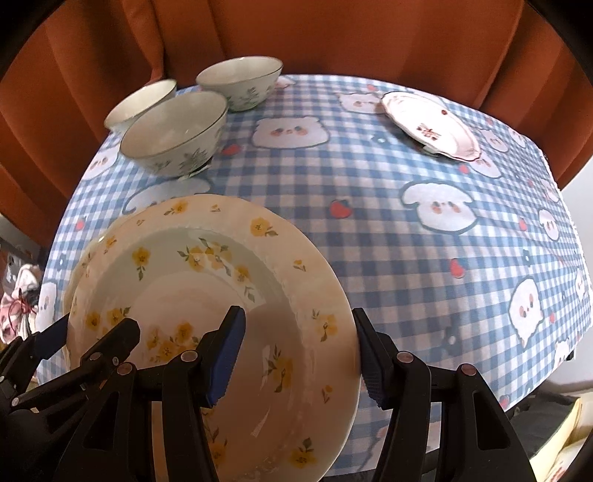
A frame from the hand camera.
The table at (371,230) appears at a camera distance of 21.2 centimeters.
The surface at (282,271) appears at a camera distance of 11.5 centimeters.
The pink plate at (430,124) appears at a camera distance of 29.3 centimeters.
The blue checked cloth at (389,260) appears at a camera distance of 20.0 centimeters.
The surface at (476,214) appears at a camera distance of 22.7 centimeters.
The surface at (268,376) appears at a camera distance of 10.9 centimeters.
